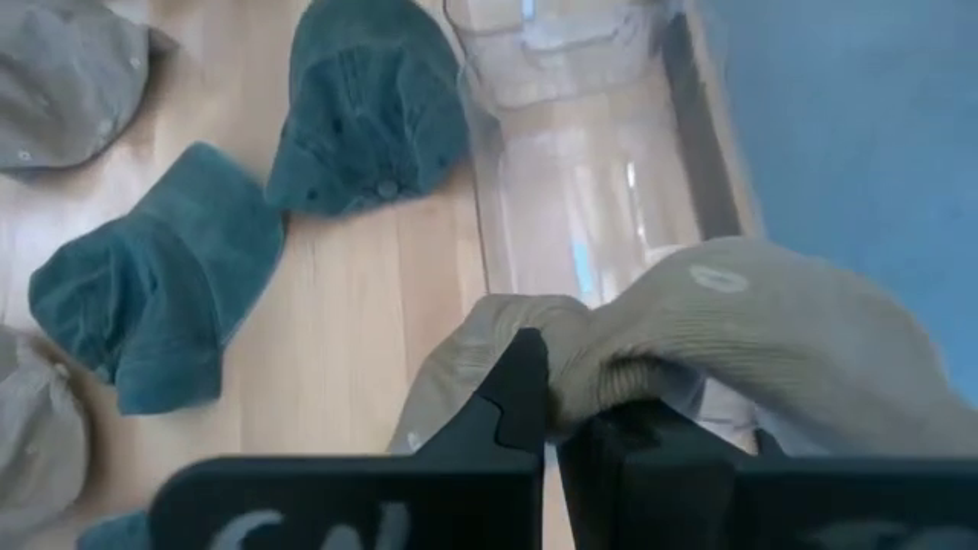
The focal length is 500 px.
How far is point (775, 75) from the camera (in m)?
0.40
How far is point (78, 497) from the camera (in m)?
0.40
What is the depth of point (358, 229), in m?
0.42
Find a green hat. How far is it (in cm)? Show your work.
Pixel: (372, 145)
Endpoints: (291, 107), (460, 107)
Size in the image = 460 - 291 = 169 px
Physical size ≈ 13.4 cm
Depth = focal length · physical size / size in the image = 500 · 13.4 / 169 = 39.6 cm
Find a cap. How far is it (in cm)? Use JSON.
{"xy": [72, 48], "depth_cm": 45.8}
